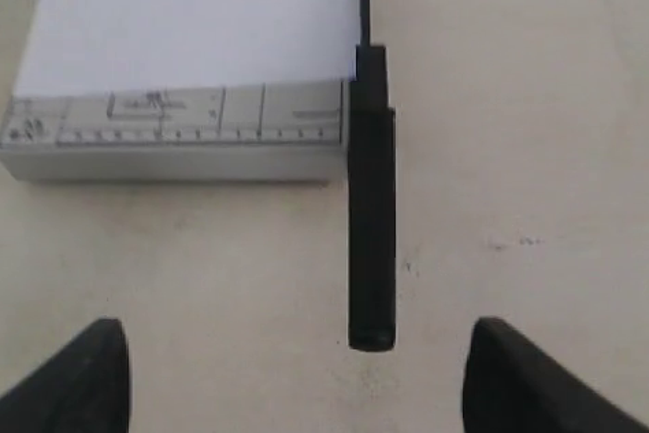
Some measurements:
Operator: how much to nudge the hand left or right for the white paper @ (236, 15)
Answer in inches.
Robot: That's 1.3 inches left.
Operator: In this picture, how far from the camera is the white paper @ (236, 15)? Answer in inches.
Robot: About 14.6 inches.
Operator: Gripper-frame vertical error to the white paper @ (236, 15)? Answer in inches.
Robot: 1.2 inches up relative to the gripper axis.
